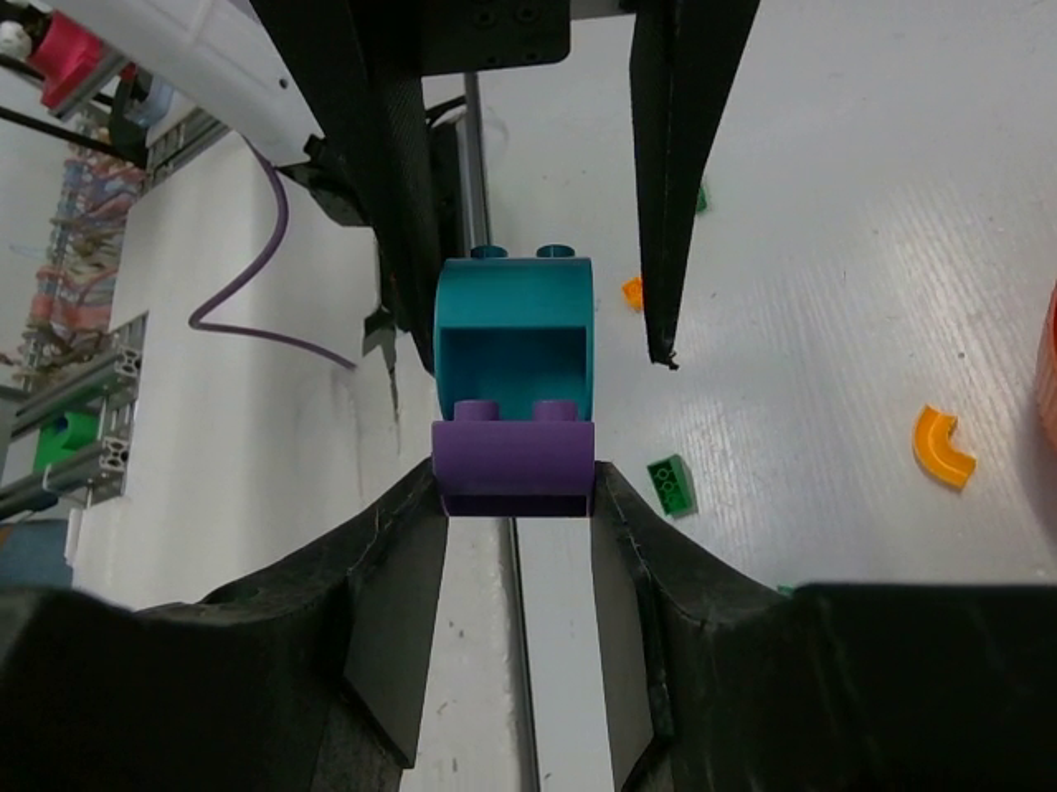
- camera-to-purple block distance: 4.9in.
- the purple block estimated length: 1.2in.
